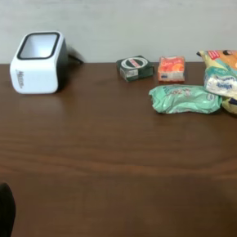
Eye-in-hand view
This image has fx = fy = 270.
Edge to edge, how wide is the teal packet seen at (x=185, y=99) in meters? Round it. Format: JSON

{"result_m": 0.04}

Quick one: depth of the dark green tin seen at (x=136, y=67) in meters? Round it. Format: JSON

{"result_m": 0.52}

Need the teal packet seen at (x=185, y=99)'s length. [meters] Round it. Format: JSON

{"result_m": 0.11}

Which is the more faraway one, the orange box seen at (x=172, y=67) or the teal packet seen at (x=185, y=99)? Format: JSON

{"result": "orange box"}

Straight-line distance, the white barcode scanner seen at (x=37, y=60) to the dark green tin seen at (x=136, y=67) in meters? Round it. Format: JSON

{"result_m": 0.18}

